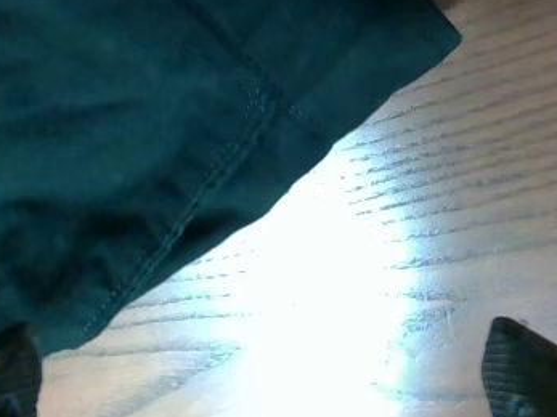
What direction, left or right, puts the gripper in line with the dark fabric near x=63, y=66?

left

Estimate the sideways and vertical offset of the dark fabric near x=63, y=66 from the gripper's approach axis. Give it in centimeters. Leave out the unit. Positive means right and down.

(-5.7, -3.7)

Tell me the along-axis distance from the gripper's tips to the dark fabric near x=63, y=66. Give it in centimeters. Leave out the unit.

7.9

